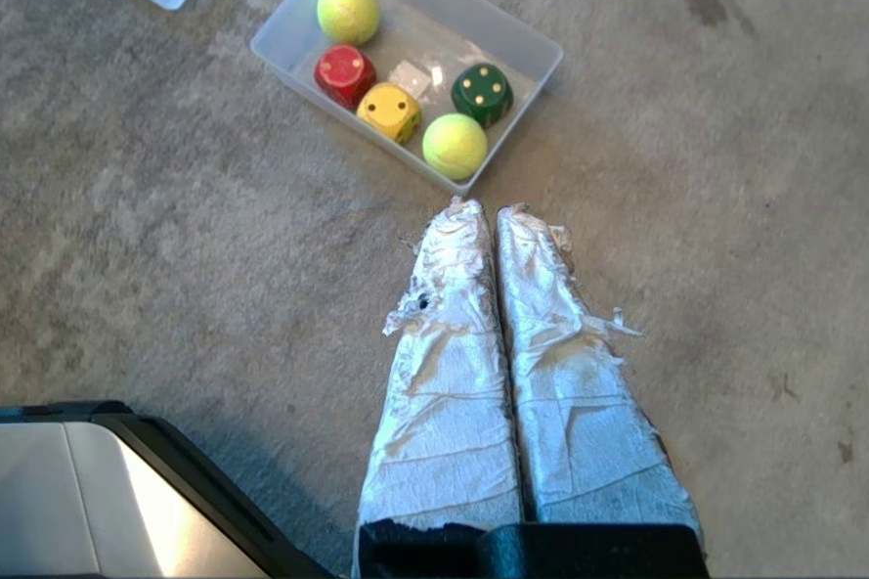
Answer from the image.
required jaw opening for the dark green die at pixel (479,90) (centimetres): 6
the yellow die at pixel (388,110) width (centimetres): 6
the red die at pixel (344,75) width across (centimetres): 6
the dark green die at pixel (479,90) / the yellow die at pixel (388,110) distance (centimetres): 9
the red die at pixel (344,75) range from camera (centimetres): 64
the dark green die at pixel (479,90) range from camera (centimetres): 64
